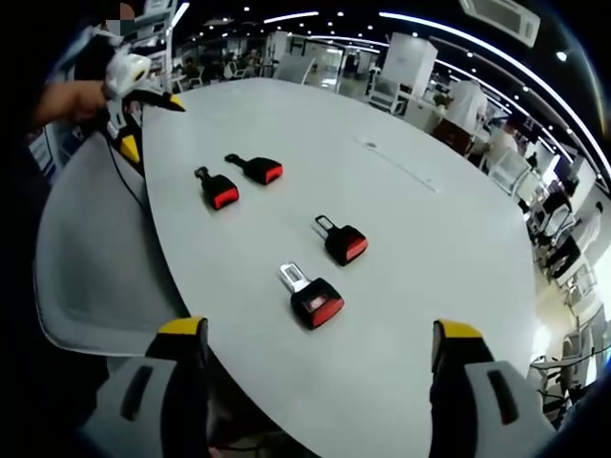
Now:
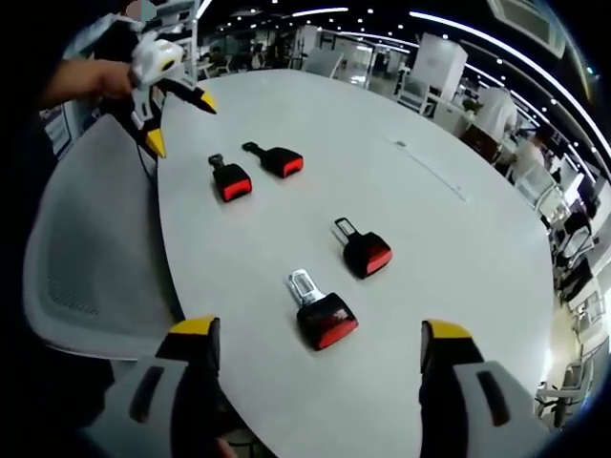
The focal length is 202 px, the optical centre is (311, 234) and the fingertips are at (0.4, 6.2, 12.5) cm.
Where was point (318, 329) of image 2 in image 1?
[311, 310]
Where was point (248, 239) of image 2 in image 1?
[240, 240]
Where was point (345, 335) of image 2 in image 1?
[334, 313]
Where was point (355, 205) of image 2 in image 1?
[332, 204]
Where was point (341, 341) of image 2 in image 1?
[332, 319]
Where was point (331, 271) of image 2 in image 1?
[316, 261]
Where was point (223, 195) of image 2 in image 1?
[214, 203]
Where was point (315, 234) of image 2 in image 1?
[298, 231]
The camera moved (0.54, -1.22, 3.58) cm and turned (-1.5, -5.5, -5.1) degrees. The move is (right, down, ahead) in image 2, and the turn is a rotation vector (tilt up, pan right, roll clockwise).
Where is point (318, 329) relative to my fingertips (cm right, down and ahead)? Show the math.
Match in image 1: (311, 310)
Lens distortion: too large to triangulate
Depth by eye ≈ 17.3 cm
Right of the camera ≈ 0.7 cm
Down from the camera ≈ 8.9 cm
From the fingertips = (right, down, depth) − fingertips = (0.7, 8.9, 17.3) − (0.4, 6.2, 12.5) = (0.3, 2.7, 4.8) cm
Is that point where the fingertips would close? no
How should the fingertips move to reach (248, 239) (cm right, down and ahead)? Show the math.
Match in image 1: (240, 240)
Lens distortion: too large to triangulate
Depth by eye ≈ 25.3 cm
Right of the camera ≈ -8.1 cm
Down from the camera ≈ 0.6 cm
From the fingertips = (right, down, depth) − fingertips = (-8.1, 0.6, 25.3) − (0.4, 6.2, 12.5) = (-8.5, -5.6, 12.8) cm
Is that point where the fingertips would close? no
